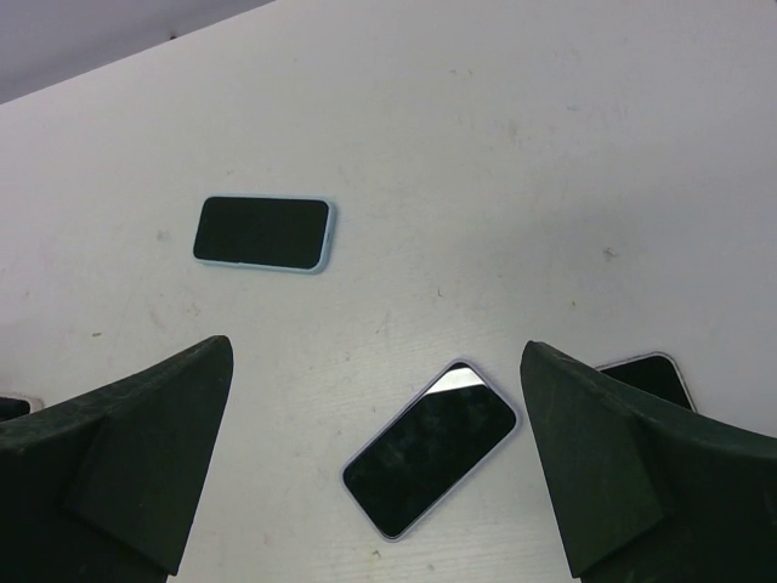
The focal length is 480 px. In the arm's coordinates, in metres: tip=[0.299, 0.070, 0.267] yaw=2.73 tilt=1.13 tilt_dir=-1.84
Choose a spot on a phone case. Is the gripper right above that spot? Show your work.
Phone case: at (503, 395)
Spot straight below the gripper: (472, 386)
Offset right in the picture ≈ 0.024 m
Offset up in the picture ≈ -0.007 m
Picture right, in the arm's axes = (cos(yaw), sin(yaw)) = (cos(2.73), sin(2.73)) = (-0.916, 0.400)
Picture up, in the arm's axes = (-sin(yaw), cos(yaw)) = (-0.400, -0.916)
Move = offset right · picture right + offset up · picture up = 0.024 · (-0.916, 0.400) + (-0.007) · (-0.400, -0.916) = (-0.019, 0.016) m
Target = tip + move = (0.299, 0.070) + (-0.019, 0.016) = (0.280, 0.086) m
Length of the move = √((-0.019)² + 0.016²) = 0.025 m
Lined up (within 0.02 m)? 0.025 ≥ 0.02, so no
